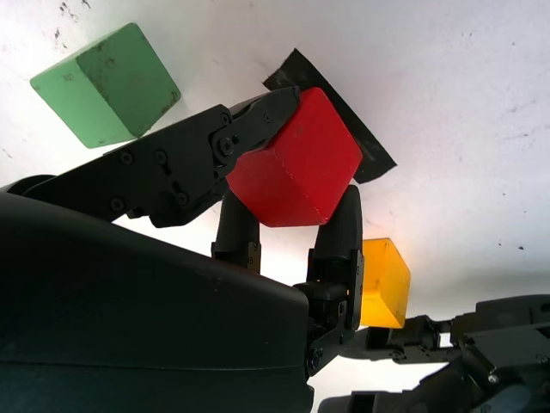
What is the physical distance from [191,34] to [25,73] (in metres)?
0.162

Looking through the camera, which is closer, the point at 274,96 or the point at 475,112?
the point at 274,96

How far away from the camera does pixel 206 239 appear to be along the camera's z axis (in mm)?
336

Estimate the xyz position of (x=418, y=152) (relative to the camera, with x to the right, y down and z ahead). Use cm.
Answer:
(7.2, -2.9, 17.8)

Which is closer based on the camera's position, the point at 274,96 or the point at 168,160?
the point at 168,160

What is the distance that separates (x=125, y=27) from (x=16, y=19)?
91mm

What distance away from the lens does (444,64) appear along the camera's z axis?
14.1 centimetres

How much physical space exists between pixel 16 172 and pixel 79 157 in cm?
13.7

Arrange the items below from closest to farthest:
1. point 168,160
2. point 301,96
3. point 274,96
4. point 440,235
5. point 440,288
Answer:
point 168,160
point 274,96
point 301,96
point 440,235
point 440,288

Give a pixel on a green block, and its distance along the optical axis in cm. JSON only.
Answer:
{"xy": [107, 82], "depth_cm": 16.8}

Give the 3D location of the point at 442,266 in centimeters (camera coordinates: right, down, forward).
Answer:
(11.5, 4.2, 24.1)

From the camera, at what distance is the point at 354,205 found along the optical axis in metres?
0.150

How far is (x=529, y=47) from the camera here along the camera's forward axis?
0.126 metres

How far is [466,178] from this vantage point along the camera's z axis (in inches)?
7.05

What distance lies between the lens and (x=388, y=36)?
0.141 meters

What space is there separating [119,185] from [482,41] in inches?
5.52

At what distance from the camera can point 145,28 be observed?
7.19 inches

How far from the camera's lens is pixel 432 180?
0.188 metres
